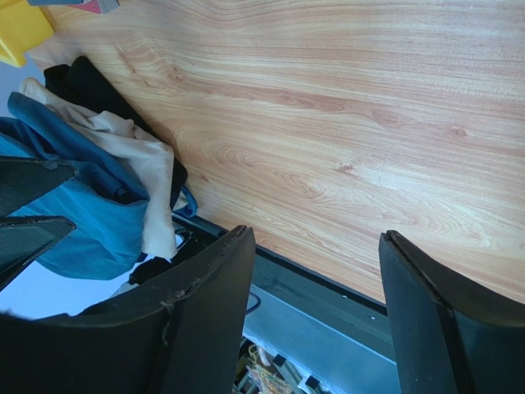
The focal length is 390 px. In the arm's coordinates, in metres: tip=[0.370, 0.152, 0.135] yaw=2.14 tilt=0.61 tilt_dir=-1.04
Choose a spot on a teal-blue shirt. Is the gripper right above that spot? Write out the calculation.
Teal-blue shirt: at (89, 210)
Where the gripper would land: (443, 79)
Offset right in the image: about -0.343 m
Offset up in the image: about -0.247 m
Image right, in the arm's axes = (cos(yaw), sin(yaw)) = (cos(2.14), sin(2.14)) = (-0.539, 0.842)
Image up, in the arm's axes = (-sin(yaw), cos(yaw)) = (-0.842, -0.539)
Move = offset right * image right + offset up * image up = -0.343 * (-0.539, 0.842) + (-0.247) * (-0.842, -0.539) = (0.393, -0.156) m
Target = tip + move = (0.370, 0.152) + (0.393, -0.156) = (0.763, -0.004) m
Distance to move = sqrt(0.393^2 + (-0.156)^2) = 0.423 m
Lined up (within 0.02 m)? 0.423 >= 0.02, so no
